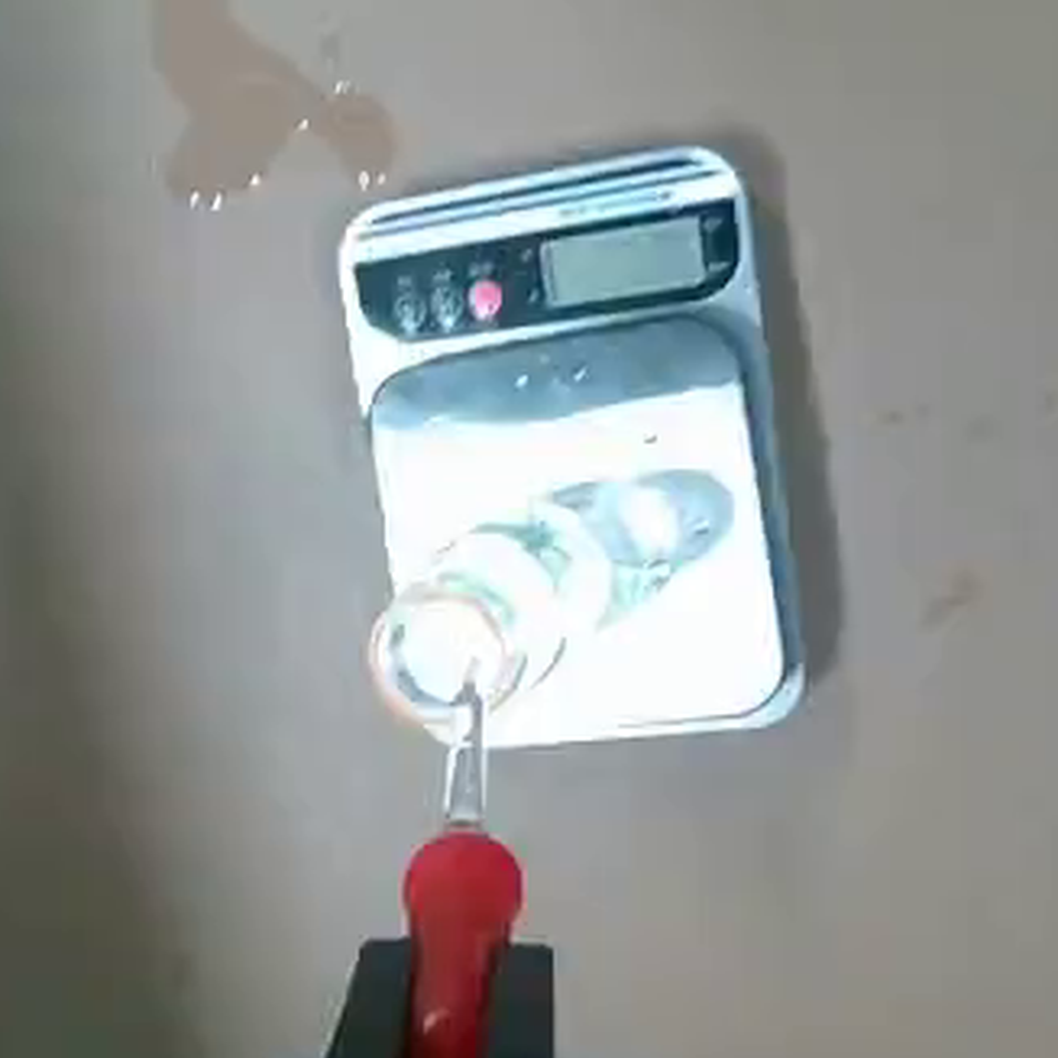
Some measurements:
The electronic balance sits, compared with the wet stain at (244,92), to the right in the photo.
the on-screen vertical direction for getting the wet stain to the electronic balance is down
